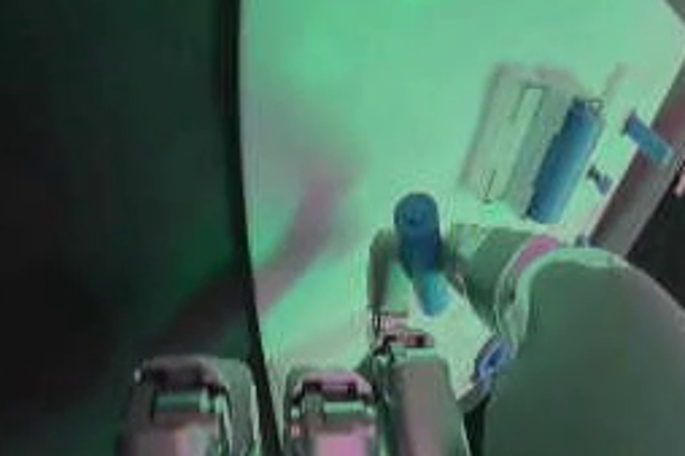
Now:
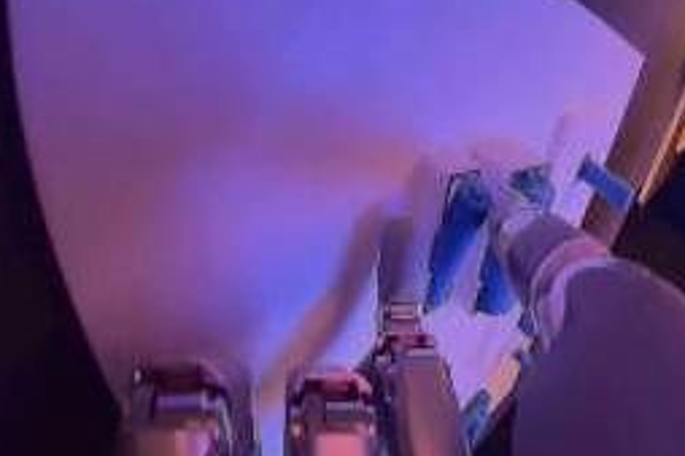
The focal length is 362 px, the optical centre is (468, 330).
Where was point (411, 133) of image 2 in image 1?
[498, 43]
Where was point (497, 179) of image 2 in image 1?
[560, 101]
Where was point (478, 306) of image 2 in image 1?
[529, 211]
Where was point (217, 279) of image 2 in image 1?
[342, 110]
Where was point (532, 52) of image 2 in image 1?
[597, 4]
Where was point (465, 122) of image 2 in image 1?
[538, 48]
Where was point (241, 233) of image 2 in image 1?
[367, 79]
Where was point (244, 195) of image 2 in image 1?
[376, 49]
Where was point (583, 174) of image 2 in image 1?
[628, 129]
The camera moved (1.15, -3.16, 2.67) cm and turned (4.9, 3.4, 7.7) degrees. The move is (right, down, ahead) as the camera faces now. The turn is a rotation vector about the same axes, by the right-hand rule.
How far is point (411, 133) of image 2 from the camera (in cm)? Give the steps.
Match in image 1: (498, 43)
Lens distortion: too large to triangulate
Estimated depth ≈ 11.6 cm
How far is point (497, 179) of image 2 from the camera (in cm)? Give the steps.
Match in image 1: (560, 101)
Lens distortion: too large to triangulate
Estimated depth ≈ 14.1 cm
